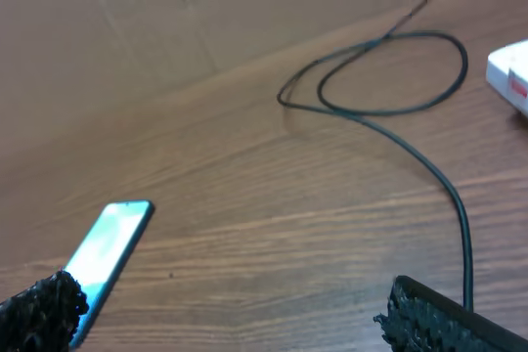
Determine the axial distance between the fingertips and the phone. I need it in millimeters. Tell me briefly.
Around 186 mm forward.
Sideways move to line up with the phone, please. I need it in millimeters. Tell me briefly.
It's 142 mm to the left.
